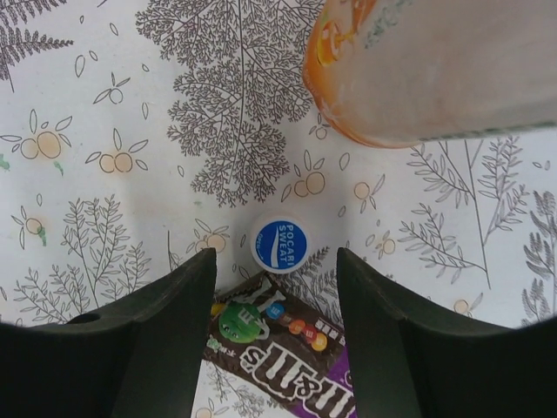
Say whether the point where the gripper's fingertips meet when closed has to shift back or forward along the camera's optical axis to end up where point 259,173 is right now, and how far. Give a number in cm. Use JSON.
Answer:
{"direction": "forward", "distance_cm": 2.2}

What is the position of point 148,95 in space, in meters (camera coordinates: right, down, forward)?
(-0.062, -0.056, 0.162)

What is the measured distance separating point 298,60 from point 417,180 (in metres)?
0.084

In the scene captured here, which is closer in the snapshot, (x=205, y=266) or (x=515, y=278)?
(x=205, y=266)

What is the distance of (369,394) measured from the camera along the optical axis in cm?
9.7

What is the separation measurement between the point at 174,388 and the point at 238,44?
0.470ft

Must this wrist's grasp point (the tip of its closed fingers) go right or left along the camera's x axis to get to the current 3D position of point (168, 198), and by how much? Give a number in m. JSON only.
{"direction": "left", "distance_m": 0.054}

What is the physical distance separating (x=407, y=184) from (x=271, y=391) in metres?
0.128

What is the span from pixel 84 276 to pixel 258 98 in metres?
0.130

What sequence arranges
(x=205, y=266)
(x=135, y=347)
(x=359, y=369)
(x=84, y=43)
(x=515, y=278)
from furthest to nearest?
(x=515, y=278), (x=84, y=43), (x=205, y=266), (x=359, y=369), (x=135, y=347)

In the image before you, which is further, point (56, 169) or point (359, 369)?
point (56, 169)

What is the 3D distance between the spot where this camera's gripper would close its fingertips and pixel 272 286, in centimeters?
2.9

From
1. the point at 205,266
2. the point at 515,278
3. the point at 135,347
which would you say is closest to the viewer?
the point at 135,347

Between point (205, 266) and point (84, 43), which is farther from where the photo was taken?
point (84, 43)

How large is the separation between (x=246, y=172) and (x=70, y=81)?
0.306 ft

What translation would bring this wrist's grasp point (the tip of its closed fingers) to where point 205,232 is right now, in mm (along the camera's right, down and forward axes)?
(-36, -9, 28)

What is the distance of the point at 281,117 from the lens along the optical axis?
0.166 m

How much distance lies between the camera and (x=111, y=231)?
17.5 centimetres

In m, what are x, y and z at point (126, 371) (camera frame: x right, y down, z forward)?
(-0.029, 0.030, 0.064)

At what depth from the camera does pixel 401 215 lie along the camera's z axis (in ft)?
0.583

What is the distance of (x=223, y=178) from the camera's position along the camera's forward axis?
171mm

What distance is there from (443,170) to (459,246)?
0.043 metres

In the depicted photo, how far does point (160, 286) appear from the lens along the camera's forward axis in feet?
0.327

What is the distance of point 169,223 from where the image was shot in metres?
0.175

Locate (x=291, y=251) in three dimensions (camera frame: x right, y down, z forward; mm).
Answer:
(6, 18, 164)

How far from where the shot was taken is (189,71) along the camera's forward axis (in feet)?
0.527

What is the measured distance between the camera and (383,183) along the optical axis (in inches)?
6.85
